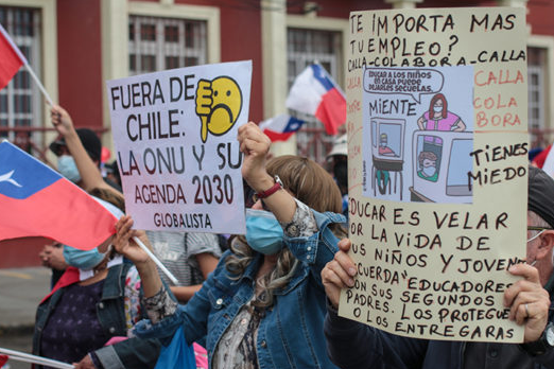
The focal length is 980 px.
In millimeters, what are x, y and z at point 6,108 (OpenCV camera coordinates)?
(-4346, -1221, 15703)

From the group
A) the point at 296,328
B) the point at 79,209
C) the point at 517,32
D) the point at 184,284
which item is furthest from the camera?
the point at 184,284

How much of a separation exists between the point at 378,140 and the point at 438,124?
0.16 metres

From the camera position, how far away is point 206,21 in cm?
1796

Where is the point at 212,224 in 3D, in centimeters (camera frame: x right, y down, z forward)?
(-23, 14, 348)

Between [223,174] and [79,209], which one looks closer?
[223,174]

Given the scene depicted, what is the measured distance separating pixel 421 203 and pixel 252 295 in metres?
1.21

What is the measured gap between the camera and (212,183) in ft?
11.4

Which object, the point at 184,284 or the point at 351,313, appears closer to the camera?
the point at 351,313

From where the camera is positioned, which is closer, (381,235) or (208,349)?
(381,235)

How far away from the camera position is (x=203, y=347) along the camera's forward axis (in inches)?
161

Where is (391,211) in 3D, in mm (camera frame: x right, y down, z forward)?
(272, 64, 2361)

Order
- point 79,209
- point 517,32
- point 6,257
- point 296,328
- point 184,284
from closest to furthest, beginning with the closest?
1. point 517,32
2. point 296,328
3. point 79,209
4. point 184,284
5. point 6,257

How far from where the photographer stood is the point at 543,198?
2500mm

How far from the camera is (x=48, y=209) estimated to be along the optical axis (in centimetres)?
409

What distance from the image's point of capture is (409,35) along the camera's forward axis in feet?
7.63

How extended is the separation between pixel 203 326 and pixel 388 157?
156 centimetres

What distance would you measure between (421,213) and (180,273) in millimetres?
2774

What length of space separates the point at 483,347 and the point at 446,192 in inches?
20.9

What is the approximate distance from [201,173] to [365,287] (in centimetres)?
123

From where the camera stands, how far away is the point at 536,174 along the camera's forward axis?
254 centimetres

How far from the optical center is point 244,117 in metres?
3.32

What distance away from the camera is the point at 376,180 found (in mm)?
2384
